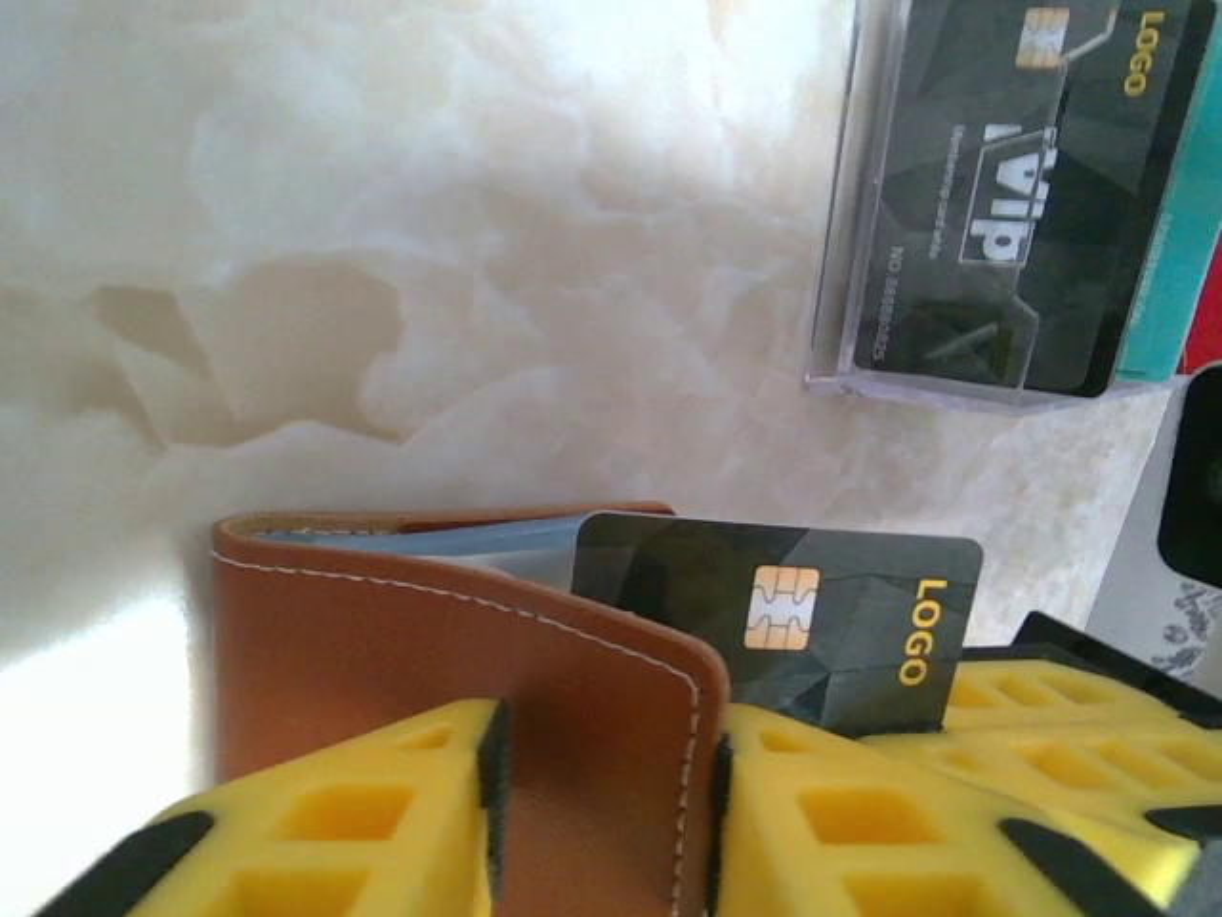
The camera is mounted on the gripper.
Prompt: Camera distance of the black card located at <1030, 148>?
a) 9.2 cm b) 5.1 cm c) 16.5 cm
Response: c) 16.5 cm

